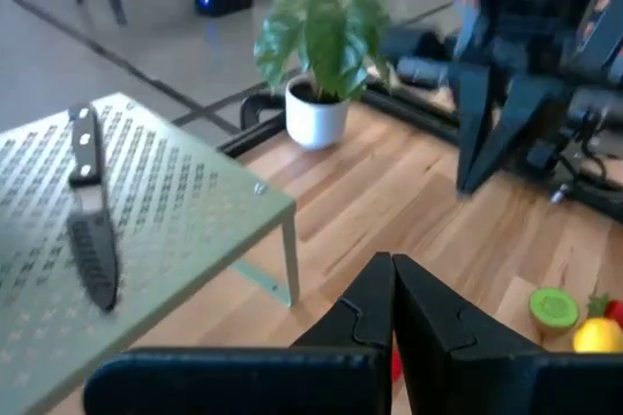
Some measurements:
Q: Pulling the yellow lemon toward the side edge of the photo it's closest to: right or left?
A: Right.
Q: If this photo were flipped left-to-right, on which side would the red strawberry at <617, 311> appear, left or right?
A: Left.
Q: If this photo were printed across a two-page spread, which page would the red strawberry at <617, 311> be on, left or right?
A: Right.
